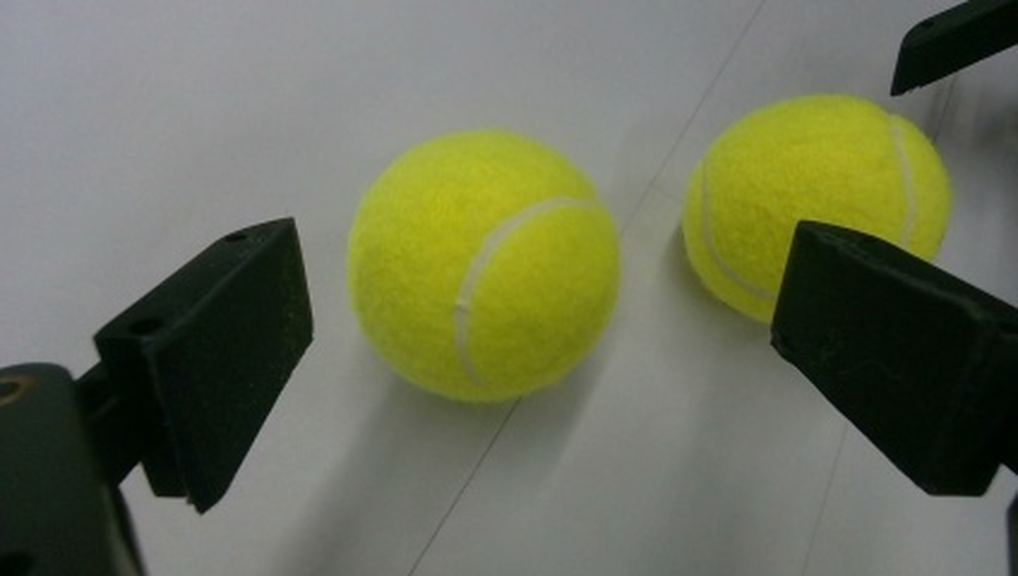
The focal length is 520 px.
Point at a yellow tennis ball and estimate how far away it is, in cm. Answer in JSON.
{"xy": [481, 265], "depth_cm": 10.1}
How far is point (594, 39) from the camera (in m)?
0.222
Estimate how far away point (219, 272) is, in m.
0.073
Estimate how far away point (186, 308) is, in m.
0.065
